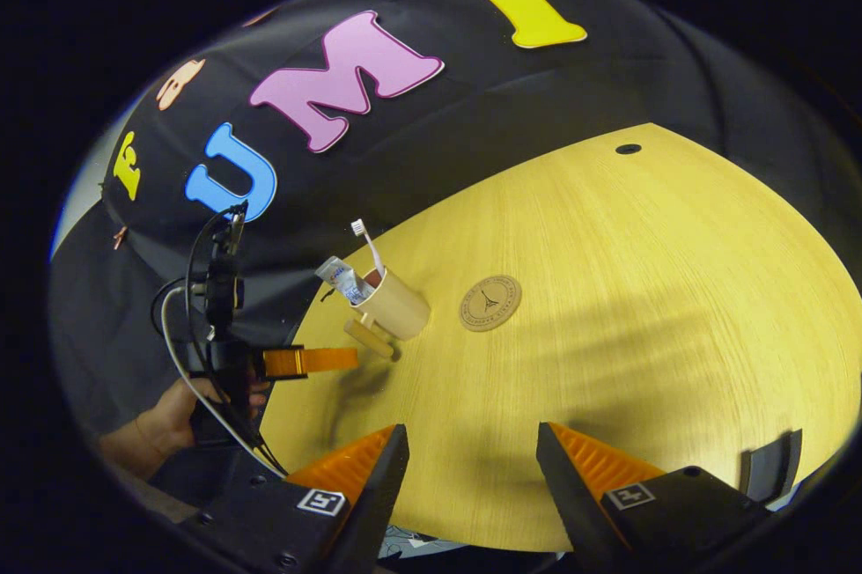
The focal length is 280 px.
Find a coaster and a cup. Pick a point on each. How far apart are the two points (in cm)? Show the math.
Coaster: pixel (489, 303), depth ≈ 35.9 cm
Cup: pixel (393, 306), depth ≈ 37.7 cm
Gap in the image plane ≈ 12.9 cm
Depth gap = 37.7 − 35.9 = 1.8 cm
Total distance = √(gap in the image plane² + depth gap²) = √(12.9² + 1.8²) = 13.0 cm
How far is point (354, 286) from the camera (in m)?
0.368
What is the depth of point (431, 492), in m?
0.226
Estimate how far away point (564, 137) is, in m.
0.518
